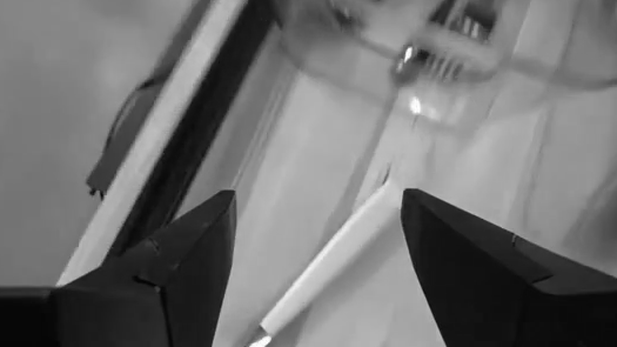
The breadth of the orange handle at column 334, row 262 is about 1.7 centimetres.
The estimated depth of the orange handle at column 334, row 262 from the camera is 22.5 centimetres.
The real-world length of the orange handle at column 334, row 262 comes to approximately 11.4 centimetres.
